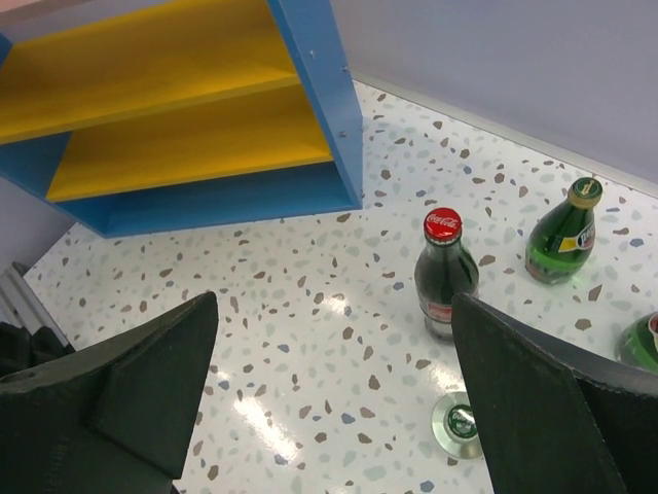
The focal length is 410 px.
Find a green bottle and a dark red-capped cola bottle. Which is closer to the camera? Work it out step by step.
Green bottle: at (560, 242), depth ~ 43.6 cm
Dark red-capped cola bottle: at (446, 268), depth ~ 34.1 cm
Comparison: 34.1 < 43.6
Closer: dark red-capped cola bottle
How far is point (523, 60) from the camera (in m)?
0.540
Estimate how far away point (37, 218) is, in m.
0.800
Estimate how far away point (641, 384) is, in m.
0.067
